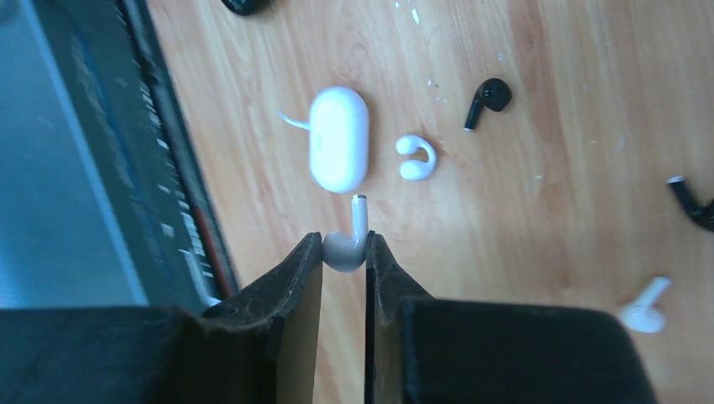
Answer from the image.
Question: What is the distance between the camera and the surface at (x=183, y=68)? Tell me briefly.
Answer: Around 298 mm.

Question: Which is closer: the surface at (x=336, y=172), the table @ (x=539, y=118)? Answer in a sentence.
Answer: That would be the table @ (x=539, y=118).

Question: The surface at (x=476, y=98) — depth? Tell me briefly.
Answer: Roughly 201 mm.

Question: Estimate the camera's range to the surface at (x=117, y=52). Answer in a sentence.
Answer: It's roughly 327 mm from the lens.

Question: What is the Euclidean distance between the surface at (x=183, y=68) and the table @ (x=539, y=118)? Answer in a sentence.
Answer: The distance is about 271 mm.

Question: How far is the surface at (x=578, y=157) from where the picture was taken? Tell me briefly.
Answer: 190 mm, roughly.

